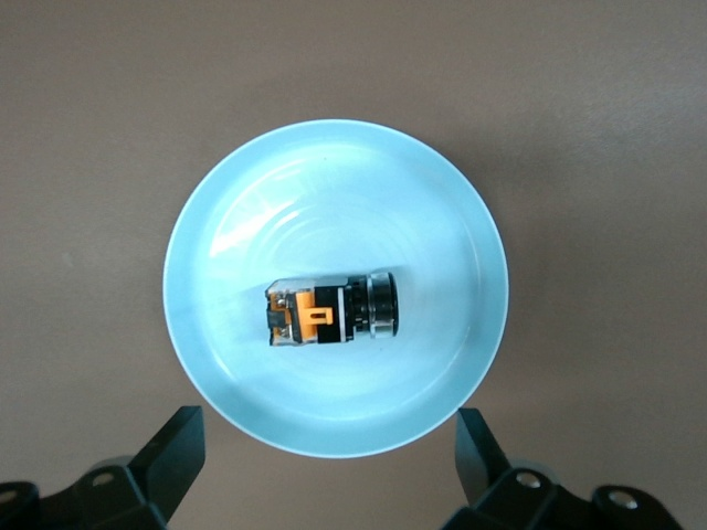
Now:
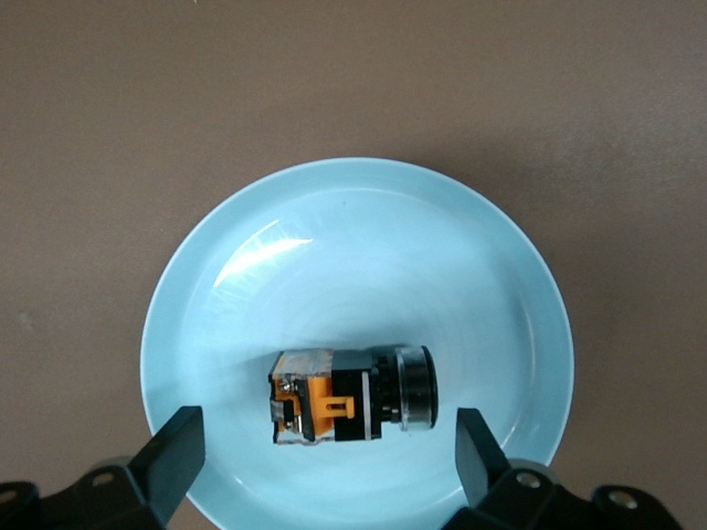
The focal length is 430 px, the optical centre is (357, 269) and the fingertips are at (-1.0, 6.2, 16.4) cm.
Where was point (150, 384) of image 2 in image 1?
[171, 308]
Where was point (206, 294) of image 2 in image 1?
[214, 235]
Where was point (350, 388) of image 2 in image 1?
[329, 300]
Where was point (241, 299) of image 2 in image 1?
[243, 239]
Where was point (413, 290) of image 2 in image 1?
[383, 231]
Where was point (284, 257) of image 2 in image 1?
[278, 203]
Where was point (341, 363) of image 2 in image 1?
[322, 282]
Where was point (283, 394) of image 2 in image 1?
[277, 307]
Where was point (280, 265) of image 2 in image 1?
[274, 210]
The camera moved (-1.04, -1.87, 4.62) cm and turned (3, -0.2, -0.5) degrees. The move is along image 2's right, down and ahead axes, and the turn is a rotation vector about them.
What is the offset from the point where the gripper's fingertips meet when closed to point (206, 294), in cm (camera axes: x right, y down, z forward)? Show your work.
Match in image 1: (214, 235)
Lens distortion: small
With the camera's turn undone = (214, 235) rotated by (-3, 0.2, 0.5) degrees = (216, 256)
Disparity in y = 256 - 294 = -38 px
Pixels from centre = 256 - 269 = -13 px
Depth = (focal length * move down - pixels from centre * move ahead) / disparity = (430 * (-1.87) - (-13) * 4.62) / (-38) = (-804.1 - (-60.06)) / (-38) = -744.04 / (-38) = 19.6 cm
Right of the camera = (x - centre x) * depth / focal length = (206 - 357) * 19.6 / 430 = -6.9 cm
Down from the camera = (y - centre y) * depth / focal length = (294 - 269) * 19.6 / 430 = 1.1 cm
From the fingertips = (right, down, depth) - fingertips = (-6.9, 1.1, 19.6) - (-1.0, 6.2, 16.4) = (-5.9, -5.1, 3.2) cm
Would closing now pinch that exact spot? no
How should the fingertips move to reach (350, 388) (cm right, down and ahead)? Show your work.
Match in image 1: (329, 300)
Lens distortion: small
With the camera's turn undone = (329, 300) rotated by (-3, 0.2, 0.5) degrees = (330, 322)
Disparity in y = 322 - 388 = -66 px
Pixels from centre = 322 - 269 = 53 px
Depth = (focal length * move down - pixels from centre * move ahead) / disparity = (430 * (-1.87) - 53 * 4.62) / (-66) = (-804.1 - 244.86) / (-66) = -1048.96 / (-66) = 15.9 cm
Right of the camera = (x - centre x) * depth / focal length = (350 - 357) * 15.9 / 430 = -0.3 cm
Down from the camera = (y - centre y) * depth / focal length = (388 - 269) * 15.9 / 430 = 4.4 cm
From the fingertips = (right, down, depth) - fingertips = (-0.3, 4.4, 15.9) - (-1.0, 6.2, 16.4) = (0.7, -1.8, -0.5) cm
Would closing now pinch that exact spot? no
